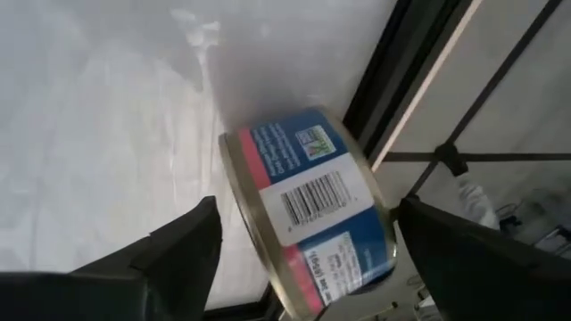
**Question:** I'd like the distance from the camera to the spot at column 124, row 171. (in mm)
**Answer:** About 143 mm

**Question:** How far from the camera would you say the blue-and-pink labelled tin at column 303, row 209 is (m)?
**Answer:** About 0.096 m

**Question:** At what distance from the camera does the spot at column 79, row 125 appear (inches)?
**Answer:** About 4.7 in

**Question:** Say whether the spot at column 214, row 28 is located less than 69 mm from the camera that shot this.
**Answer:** No

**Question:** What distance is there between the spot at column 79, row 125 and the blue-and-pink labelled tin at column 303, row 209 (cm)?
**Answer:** About 10.1 cm

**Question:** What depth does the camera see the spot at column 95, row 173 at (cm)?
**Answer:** About 13.9 cm

